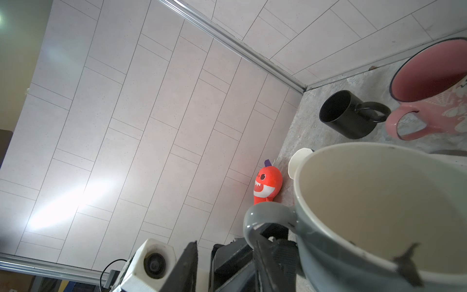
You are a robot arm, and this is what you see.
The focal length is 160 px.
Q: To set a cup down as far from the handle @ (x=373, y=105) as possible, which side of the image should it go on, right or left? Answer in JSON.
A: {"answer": "left"}
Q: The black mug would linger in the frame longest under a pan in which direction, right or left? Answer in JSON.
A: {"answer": "right"}
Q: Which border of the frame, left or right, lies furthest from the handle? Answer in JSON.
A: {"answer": "left"}
